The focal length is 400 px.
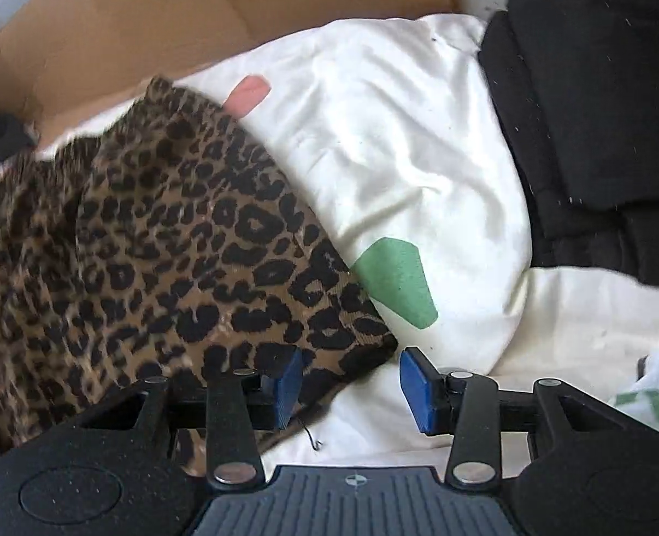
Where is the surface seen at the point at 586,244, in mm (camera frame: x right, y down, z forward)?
(133, -11, 181)

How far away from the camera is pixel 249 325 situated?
0.211m

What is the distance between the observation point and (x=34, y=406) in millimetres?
229

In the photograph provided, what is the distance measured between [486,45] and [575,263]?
18.5 centimetres

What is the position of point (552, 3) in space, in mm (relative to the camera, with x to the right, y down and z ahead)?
(169, -204, 230)

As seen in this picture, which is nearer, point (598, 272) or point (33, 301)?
point (598, 272)

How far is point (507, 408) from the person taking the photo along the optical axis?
0.081 m

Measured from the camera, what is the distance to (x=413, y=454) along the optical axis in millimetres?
157

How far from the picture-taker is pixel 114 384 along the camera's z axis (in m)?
0.226

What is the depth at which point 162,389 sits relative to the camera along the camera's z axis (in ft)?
0.273

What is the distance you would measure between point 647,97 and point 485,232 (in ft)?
0.447

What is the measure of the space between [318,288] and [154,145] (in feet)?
0.729

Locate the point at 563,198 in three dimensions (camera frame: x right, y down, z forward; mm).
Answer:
(125, -37, 191)

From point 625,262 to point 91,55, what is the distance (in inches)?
27.33

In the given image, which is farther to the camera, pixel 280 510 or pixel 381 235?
pixel 381 235

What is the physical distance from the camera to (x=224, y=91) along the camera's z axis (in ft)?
1.219

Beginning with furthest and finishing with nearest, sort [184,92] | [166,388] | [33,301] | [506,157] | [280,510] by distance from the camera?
[184,92] → [33,301] → [506,157] → [166,388] → [280,510]

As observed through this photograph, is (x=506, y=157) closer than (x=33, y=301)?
Yes

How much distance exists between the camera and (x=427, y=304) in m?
0.196

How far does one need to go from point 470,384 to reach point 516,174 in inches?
6.52

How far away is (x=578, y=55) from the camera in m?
0.202

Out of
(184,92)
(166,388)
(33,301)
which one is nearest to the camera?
(166,388)

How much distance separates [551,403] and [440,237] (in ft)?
0.485
